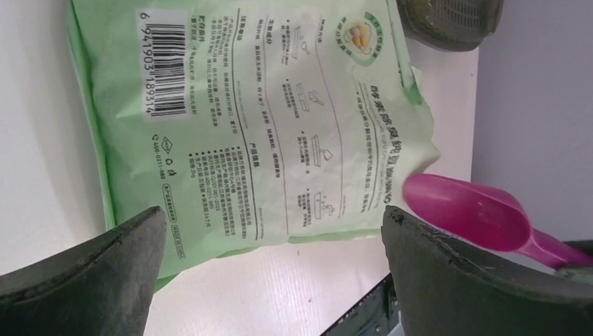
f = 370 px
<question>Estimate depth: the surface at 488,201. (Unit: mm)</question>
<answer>356 millimetres</answer>
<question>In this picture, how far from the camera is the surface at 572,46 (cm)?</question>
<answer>67.9 centimetres</answer>
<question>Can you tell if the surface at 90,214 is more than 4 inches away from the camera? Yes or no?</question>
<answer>yes</answer>
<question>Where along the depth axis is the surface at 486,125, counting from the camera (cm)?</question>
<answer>82.4 centimetres</answer>
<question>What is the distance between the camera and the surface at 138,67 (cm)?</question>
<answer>22.9 centimetres</answer>
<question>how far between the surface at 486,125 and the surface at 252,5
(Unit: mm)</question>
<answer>725 millimetres</answer>
